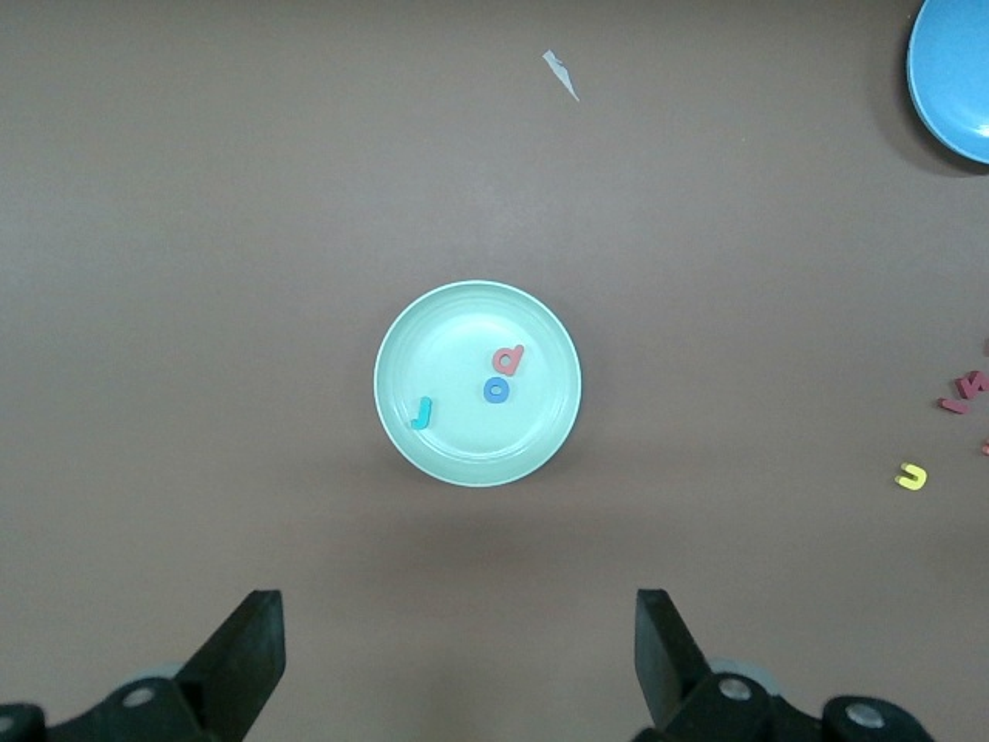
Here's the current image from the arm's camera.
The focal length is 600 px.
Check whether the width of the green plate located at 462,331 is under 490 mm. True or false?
true
